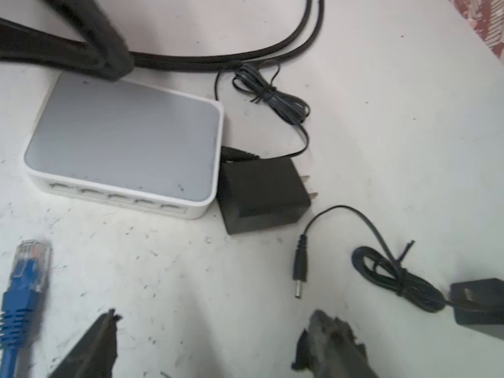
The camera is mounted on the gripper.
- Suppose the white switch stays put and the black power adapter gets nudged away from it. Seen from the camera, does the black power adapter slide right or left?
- right
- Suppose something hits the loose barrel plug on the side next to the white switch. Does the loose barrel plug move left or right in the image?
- right
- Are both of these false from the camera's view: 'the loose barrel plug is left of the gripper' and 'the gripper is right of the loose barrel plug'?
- yes
